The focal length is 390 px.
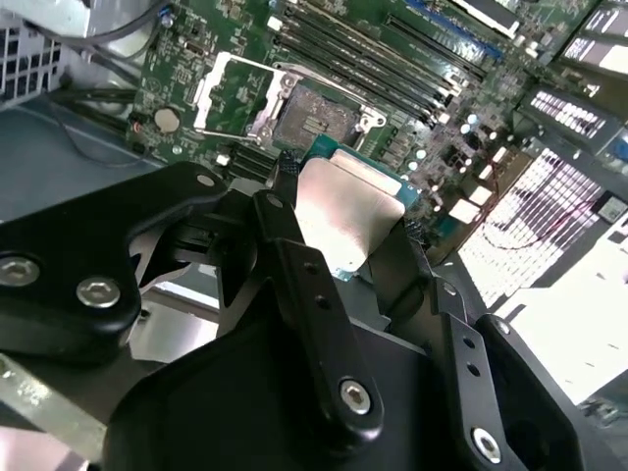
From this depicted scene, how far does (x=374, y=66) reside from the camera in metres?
0.304

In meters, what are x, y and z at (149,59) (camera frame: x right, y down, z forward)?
(-0.128, -0.137, 0.304)

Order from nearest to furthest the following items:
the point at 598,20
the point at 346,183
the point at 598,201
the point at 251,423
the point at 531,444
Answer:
the point at 251,423 → the point at 531,444 → the point at 346,183 → the point at 598,201 → the point at 598,20

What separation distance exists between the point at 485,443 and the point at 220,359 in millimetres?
48

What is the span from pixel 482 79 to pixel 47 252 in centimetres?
32.9

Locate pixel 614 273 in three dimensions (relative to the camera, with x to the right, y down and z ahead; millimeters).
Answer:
(341, 45, 434)

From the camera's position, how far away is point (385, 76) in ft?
1.011

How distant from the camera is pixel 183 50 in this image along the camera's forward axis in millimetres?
300

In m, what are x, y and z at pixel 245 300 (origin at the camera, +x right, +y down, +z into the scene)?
(-0.016, 0.016, 0.094)

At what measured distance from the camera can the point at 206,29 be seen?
292mm

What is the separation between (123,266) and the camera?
7.1 cm

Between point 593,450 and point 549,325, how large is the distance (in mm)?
480

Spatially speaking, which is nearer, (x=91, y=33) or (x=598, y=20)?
(x=91, y=33)

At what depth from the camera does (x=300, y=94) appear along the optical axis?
0.315 meters

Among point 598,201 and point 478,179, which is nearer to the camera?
point 598,201

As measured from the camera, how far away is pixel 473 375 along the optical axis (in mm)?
82

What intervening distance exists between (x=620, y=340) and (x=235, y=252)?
1.948 ft

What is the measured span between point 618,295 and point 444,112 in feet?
1.137

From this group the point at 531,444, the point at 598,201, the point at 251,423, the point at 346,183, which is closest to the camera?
the point at 251,423

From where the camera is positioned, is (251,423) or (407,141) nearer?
(251,423)

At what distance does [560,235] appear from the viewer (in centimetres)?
25.0

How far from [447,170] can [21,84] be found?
1.126 feet

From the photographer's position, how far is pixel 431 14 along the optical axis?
0.933 ft
